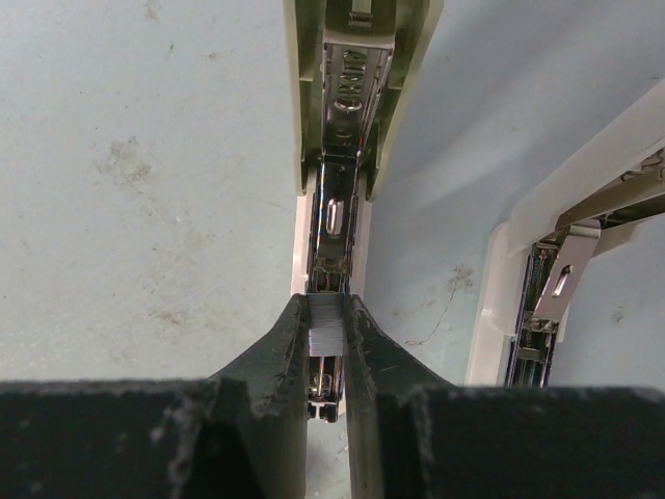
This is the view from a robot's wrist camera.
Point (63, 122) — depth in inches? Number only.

7.2

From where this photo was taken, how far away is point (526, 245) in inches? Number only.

6.1

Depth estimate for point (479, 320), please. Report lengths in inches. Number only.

7.5

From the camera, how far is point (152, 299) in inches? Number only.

7.5

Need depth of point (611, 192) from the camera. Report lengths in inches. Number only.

4.8

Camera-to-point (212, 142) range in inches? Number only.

7.2

